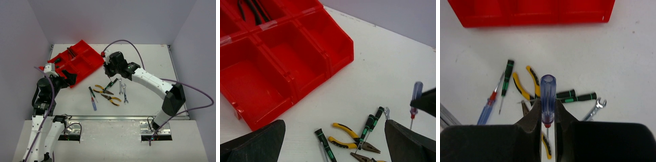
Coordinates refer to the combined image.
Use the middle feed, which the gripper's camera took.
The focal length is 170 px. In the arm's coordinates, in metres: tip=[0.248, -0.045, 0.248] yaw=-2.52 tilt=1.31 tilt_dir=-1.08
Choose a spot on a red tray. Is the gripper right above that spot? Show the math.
Red tray: at (342, 48)
Going straight down, the gripper lands at: (284, 153)
Offset right in the image ≈ 0.129 m
Offset up in the image ≈ 0.321 m
Image right, in the arm's axes = (cos(yaw), sin(yaw)) = (cos(-2.52), sin(-2.52)) = (-0.813, -0.582)
Image up, in the arm's axes = (-sin(yaw), cos(yaw)) = (0.582, -0.813)
Move = offset right * image right + offset up * image up = 0.129 * (-0.813, -0.582) + 0.321 * (0.582, -0.813) = (0.082, -0.336) m
New position = tip + move = (0.248, -0.045) + (0.082, -0.336) = (0.330, -0.381) m
Length of the move = sqrt(0.082^2 + (-0.336)^2) = 0.346 m
Lined up (within 0.02 m)? 0.346 >= 0.02, so no
